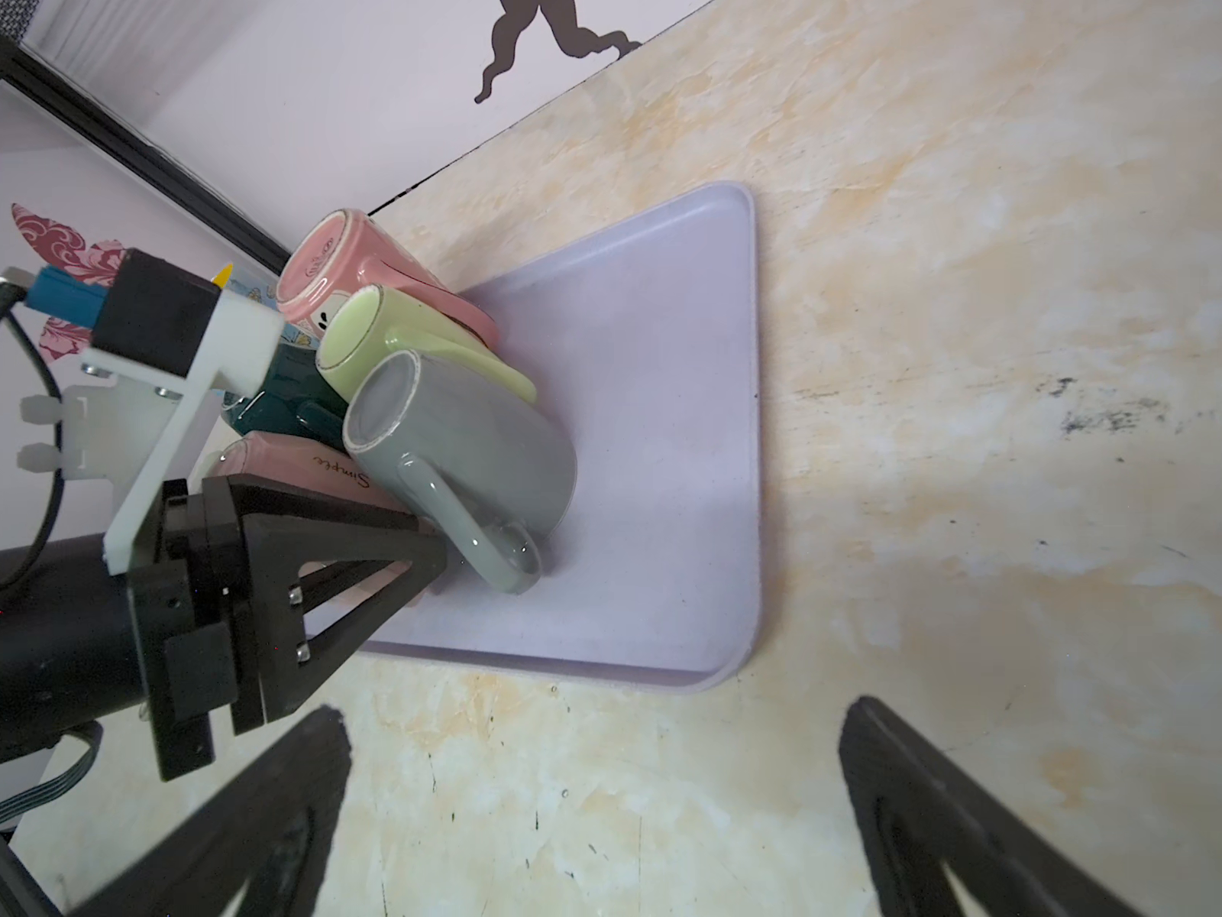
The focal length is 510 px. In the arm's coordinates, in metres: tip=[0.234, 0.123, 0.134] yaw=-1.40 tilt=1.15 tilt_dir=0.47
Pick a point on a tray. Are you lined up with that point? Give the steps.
Tray: at (626, 316)
Spot straight below the gripper: (793, 777)
Gap right in the picture: about -0.054 m
Gap up in the picture: about 0.237 m
Picture right, in the arm's axes = (cos(yaw), sin(yaw)) = (cos(-1.40), sin(-1.40)) = (0.170, -0.985)
Picture up, in the arm's axes = (-sin(yaw), cos(yaw)) = (0.985, 0.170)
Move = gap right * picture right + gap up * picture up = -0.054 * (0.170, -0.985) + 0.237 * (0.985, 0.170) = (0.224, 0.093) m
Target = tip + move = (0.234, 0.123) + (0.224, 0.093) = (0.458, 0.216) m
Distance to move = sqrt(0.224^2 + 0.093^2) = 0.243 m
Lined up (within 0.02 m)? 0.243 >= 0.02, so no
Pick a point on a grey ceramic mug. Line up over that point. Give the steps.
Grey ceramic mug: at (448, 441)
Spot straight below the gripper: (793, 777)
Gap right in the picture: about -0.108 m
Gap up in the picture: about 0.122 m
Picture right, in the arm's axes = (cos(yaw), sin(yaw)) = (cos(-1.40), sin(-1.40)) = (0.170, -0.985)
Picture up, in the arm's axes = (-sin(yaw), cos(yaw)) = (0.985, 0.170)
Move = gap right * picture right + gap up * picture up = -0.108 * (0.170, -0.985) + 0.122 * (0.985, 0.170) = (0.102, 0.127) m
Target = tip + move = (0.234, 0.123) + (0.102, 0.127) = (0.336, 0.250) m
Distance to move = sqrt(0.102^2 + 0.127^2) = 0.163 m
Already lined up (within 0.02 m)? 0.163 >= 0.02, so no
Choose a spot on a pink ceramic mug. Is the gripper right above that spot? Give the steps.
Pink ceramic mug: at (347, 256)
Spot straight below the gripper: (793, 777)
Gap right in the picture: about -0.188 m
Gap up in the picture: about 0.259 m
Picture right, in the arm's axes = (cos(yaw), sin(yaw)) = (cos(-1.40), sin(-1.40)) = (0.170, -0.985)
Picture up, in the arm's axes = (-sin(yaw), cos(yaw)) = (0.985, 0.170)
Move = gap right * picture right + gap up * picture up = -0.188 * (0.170, -0.985) + 0.259 * (0.985, 0.170) = (0.223, 0.229) m
Target = tip + move = (0.234, 0.123) + (0.223, 0.229) = (0.457, 0.352) m
Distance to move = sqrt(0.223^2 + 0.229^2) = 0.320 m
Lined up (within 0.02 m)? 0.320 >= 0.02, so no
